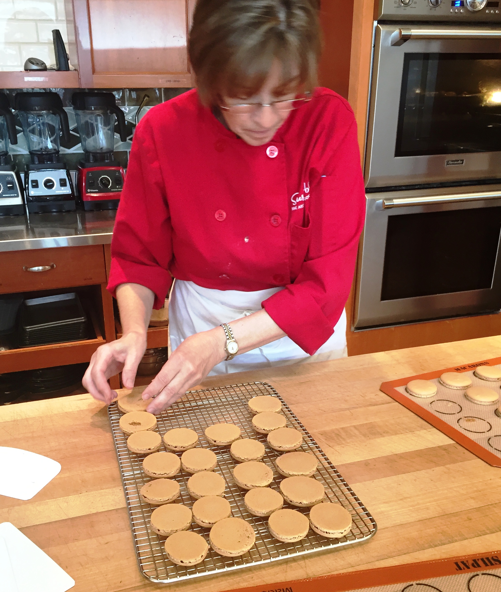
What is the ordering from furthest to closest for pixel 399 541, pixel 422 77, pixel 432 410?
pixel 422 77, pixel 432 410, pixel 399 541

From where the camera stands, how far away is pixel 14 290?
1.90 m

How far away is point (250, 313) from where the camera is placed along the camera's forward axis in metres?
1.29

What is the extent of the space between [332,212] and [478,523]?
614 mm

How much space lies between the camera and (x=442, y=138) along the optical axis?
6.80 feet

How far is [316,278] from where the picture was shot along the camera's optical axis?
1.08m

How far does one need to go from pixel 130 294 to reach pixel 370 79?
1283 millimetres

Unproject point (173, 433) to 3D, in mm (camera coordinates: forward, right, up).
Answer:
(943, -135, -240)

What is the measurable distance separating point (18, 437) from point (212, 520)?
0.40 meters

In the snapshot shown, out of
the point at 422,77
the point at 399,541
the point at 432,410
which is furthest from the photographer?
the point at 422,77

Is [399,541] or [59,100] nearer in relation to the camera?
[399,541]

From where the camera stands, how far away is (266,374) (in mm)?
1164

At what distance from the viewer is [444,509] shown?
31.0 inches

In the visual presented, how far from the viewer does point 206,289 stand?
4.24 ft

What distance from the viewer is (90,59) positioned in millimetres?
1995

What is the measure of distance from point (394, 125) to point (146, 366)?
138 cm

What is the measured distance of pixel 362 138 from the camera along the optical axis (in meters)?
2.00

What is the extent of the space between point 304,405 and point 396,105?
136 cm

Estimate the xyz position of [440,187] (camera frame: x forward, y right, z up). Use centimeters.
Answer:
(213, 75, 43)

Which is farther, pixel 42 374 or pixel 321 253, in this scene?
pixel 42 374

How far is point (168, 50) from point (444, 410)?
67.0 inches

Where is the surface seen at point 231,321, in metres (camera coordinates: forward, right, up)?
(1.16, -0.04, -0.05)

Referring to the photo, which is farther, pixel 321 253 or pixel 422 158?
pixel 422 158
